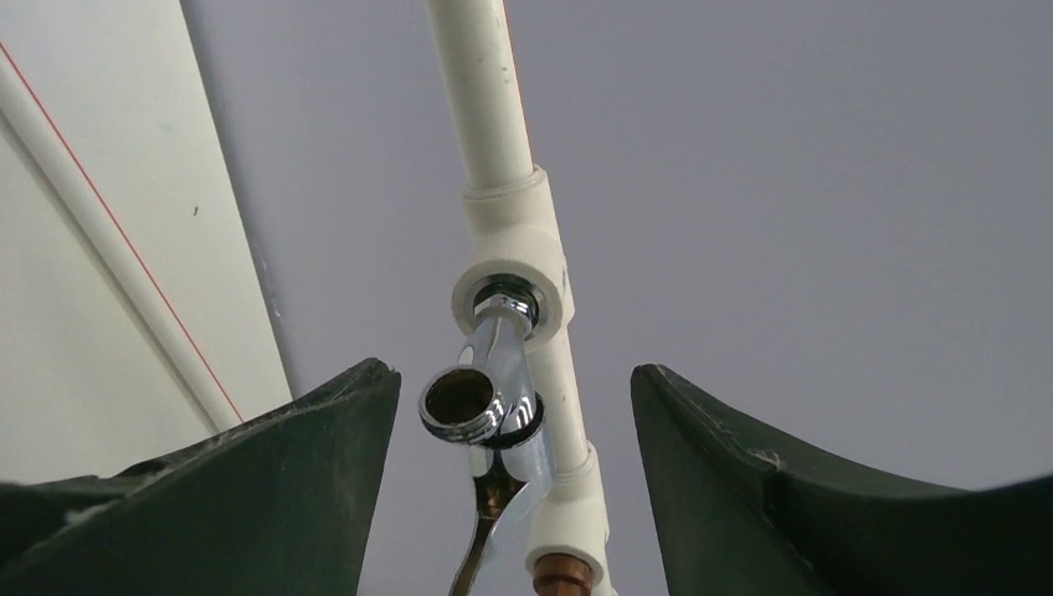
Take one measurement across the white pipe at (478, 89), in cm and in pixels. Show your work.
Real span ≈ 2.3 cm
Opposite edges: (448, 96), (516, 82)
Span in the image = √((516 − 448)² + (96 − 82)²) = 69 px
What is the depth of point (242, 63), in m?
0.592
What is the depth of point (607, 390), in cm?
62.8
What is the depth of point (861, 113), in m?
0.488
